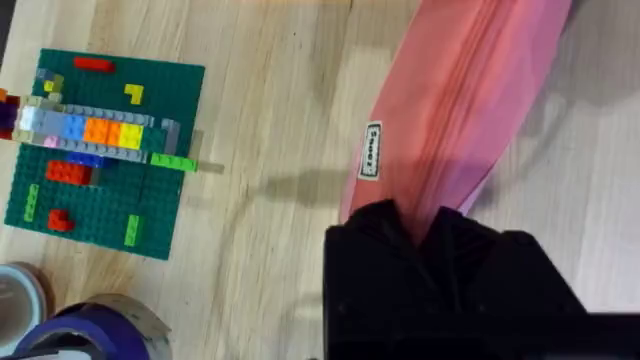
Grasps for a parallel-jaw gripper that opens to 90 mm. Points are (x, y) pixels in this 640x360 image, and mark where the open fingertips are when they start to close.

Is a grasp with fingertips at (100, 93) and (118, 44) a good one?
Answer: Yes

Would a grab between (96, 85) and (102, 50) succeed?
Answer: Yes

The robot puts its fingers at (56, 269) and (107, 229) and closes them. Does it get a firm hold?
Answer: No

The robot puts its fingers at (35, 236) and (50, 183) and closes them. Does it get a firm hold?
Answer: No

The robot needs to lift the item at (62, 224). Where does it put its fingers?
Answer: [[67, 243], [69, 196]]

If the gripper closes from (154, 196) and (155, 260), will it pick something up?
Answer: No

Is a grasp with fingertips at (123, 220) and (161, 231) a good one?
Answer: Yes

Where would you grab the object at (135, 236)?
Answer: [[124, 225], [157, 234]]

